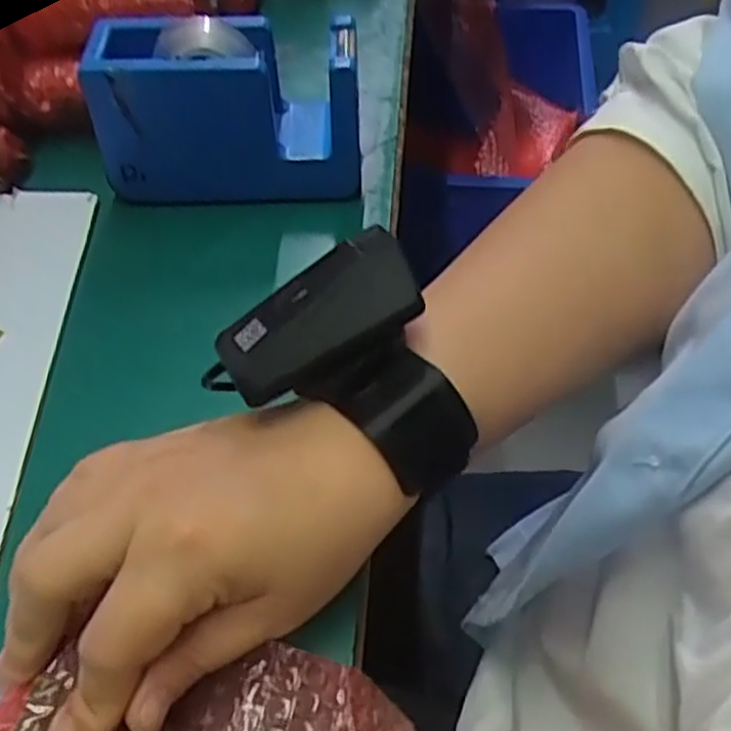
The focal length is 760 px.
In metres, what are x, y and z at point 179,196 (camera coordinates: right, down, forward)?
(-0.097, -0.088, 0.398)

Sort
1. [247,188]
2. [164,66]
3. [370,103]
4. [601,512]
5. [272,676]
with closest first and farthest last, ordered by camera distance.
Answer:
[601,512] < [272,676] < [164,66] < [247,188] < [370,103]

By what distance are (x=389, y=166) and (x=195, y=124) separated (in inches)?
4.38

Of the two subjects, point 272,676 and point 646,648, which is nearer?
point 646,648

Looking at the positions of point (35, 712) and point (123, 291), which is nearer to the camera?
point (35, 712)

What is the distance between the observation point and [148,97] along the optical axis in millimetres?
358

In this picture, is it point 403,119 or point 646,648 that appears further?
point 403,119

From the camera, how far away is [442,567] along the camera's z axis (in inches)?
20.31

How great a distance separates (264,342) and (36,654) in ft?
0.39

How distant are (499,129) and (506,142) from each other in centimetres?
2.1

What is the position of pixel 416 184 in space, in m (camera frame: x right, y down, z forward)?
(0.062, -0.222, 0.938)

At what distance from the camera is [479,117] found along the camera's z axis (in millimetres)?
1107

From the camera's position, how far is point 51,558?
0.22 metres

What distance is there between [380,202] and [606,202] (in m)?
0.14

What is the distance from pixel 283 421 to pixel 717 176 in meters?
0.19

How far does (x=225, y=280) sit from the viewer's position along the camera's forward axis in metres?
0.42

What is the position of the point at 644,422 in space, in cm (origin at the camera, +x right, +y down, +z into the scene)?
(7.3, 1.5, 20.0)

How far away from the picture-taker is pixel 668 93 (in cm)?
30.5

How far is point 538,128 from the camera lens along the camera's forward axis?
1.08 meters

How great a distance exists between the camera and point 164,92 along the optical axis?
1.171 ft

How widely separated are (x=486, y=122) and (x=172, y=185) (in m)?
0.80

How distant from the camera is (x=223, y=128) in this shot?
371 millimetres

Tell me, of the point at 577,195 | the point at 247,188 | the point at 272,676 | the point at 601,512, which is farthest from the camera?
the point at 247,188
